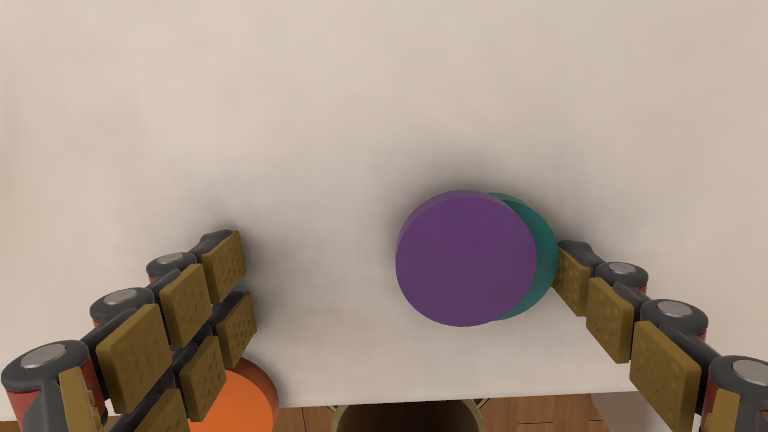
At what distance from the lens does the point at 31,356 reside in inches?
3.57

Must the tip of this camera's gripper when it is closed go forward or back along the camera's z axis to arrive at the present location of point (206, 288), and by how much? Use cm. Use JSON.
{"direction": "back", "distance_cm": 2.7}

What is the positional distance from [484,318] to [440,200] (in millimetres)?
46

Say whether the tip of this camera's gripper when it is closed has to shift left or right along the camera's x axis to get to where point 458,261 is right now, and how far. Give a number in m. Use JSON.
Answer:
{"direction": "right", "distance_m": 0.020}

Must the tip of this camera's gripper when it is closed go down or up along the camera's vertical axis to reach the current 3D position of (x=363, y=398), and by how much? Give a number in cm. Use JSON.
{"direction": "down", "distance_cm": 5.5}

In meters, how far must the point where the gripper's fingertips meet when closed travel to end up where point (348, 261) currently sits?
0.021

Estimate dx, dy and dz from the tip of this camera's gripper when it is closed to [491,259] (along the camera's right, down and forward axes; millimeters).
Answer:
(32, -9, -18)

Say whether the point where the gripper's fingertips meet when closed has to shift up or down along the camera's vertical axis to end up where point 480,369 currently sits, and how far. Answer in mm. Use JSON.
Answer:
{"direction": "down", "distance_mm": 41}

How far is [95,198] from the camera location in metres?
0.167

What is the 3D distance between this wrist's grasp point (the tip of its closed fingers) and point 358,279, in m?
0.017

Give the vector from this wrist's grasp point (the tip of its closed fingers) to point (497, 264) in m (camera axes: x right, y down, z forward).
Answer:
(0.034, -0.008, -0.017)

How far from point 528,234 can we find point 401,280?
0.046 m

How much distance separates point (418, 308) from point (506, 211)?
0.046 meters

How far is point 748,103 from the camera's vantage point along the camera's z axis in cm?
15.2

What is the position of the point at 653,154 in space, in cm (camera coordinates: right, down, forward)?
(9.7, -2.2, 15.8)

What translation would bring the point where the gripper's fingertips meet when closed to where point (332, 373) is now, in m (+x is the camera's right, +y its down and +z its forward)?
(-0.027, 0.043, 0.021)

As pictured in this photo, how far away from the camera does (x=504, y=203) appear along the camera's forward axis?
0.495 feet

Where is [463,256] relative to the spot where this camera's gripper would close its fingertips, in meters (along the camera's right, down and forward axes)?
(0.022, -0.010, -0.018)

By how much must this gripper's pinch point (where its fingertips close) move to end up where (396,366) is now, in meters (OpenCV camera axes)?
(0.000, 0.040, 0.019)

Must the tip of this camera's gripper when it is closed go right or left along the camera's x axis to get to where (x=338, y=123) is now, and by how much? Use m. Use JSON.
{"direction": "left", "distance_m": 0.021}
